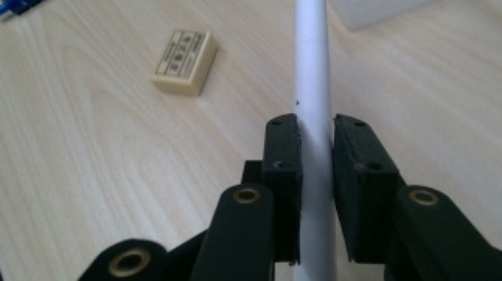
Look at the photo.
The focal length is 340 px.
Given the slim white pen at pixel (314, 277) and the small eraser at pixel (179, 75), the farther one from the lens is the small eraser.
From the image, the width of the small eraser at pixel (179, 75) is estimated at two centimetres.
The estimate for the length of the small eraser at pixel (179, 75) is three centimetres.
